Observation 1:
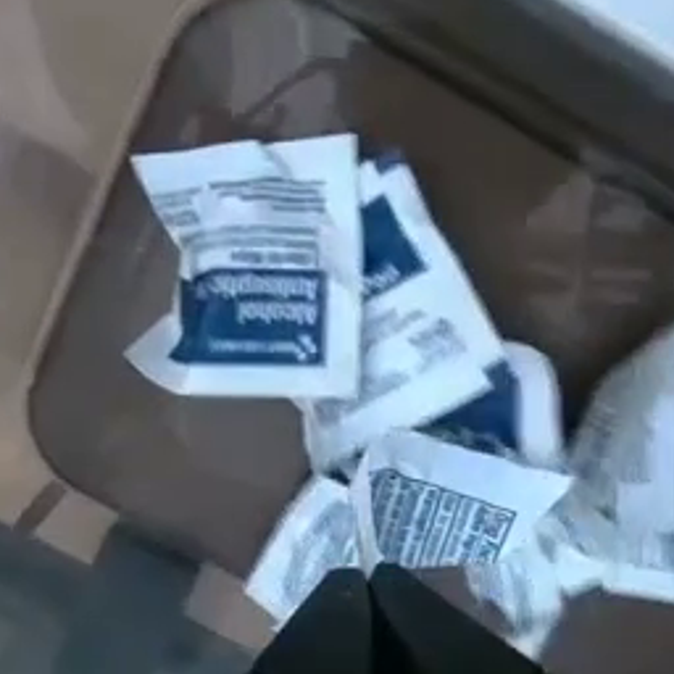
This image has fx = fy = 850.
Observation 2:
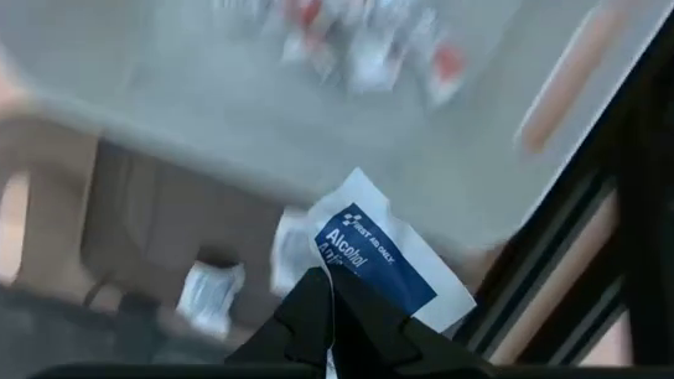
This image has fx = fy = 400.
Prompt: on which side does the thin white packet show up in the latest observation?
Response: left

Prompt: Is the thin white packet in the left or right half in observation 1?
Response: right

